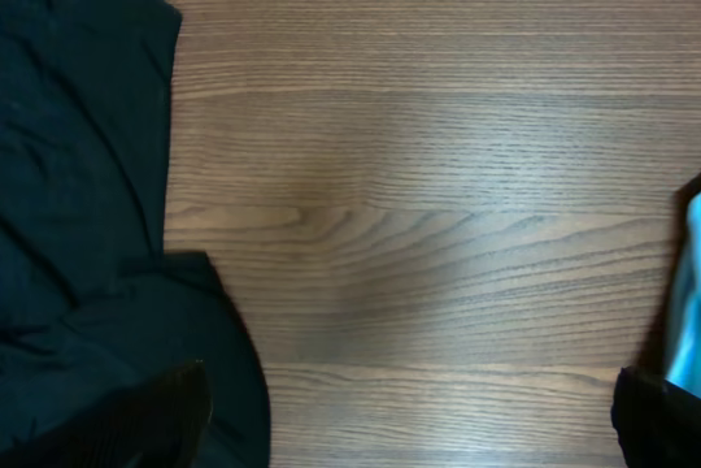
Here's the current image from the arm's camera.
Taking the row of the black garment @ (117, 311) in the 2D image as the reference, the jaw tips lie below it.
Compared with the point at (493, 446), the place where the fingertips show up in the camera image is higher.
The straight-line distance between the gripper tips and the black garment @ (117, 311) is 31.6 cm.
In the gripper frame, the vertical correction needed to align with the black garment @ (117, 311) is 11.9 cm down.
